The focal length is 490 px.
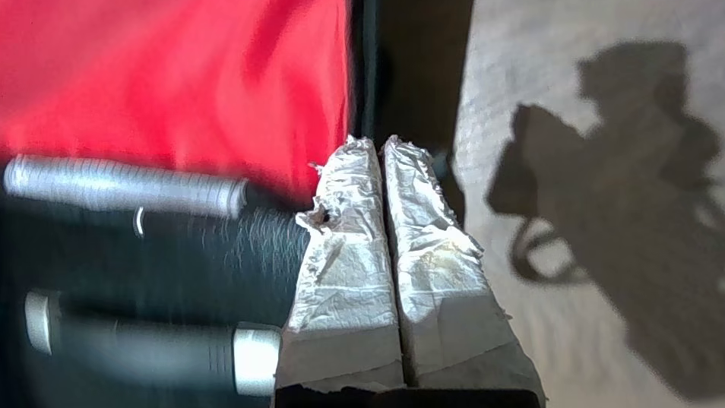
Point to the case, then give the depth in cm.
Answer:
(166,260), 30.0 cm

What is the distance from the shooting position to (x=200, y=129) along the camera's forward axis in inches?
10.93

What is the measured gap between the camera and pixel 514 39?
1.203 ft

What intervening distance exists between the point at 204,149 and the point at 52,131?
11.0cm

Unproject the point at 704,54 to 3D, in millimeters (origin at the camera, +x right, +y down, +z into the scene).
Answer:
(229, -101, 335)

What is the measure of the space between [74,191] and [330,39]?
0.197 meters

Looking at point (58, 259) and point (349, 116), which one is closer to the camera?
point (349, 116)

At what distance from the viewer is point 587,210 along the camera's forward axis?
0.373 metres

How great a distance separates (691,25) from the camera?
1.097 ft

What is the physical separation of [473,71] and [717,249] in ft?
0.689

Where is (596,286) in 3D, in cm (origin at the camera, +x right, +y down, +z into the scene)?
(17.5, 6.1, 37.8)

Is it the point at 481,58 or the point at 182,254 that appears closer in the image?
the point at 182,254

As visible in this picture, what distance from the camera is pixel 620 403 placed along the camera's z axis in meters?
0.384

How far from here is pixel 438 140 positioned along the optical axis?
39.3cm

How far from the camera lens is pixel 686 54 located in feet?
1.108

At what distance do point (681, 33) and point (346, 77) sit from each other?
0.256 metres

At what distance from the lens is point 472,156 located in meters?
0.389

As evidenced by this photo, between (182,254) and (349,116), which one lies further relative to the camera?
(182,254)
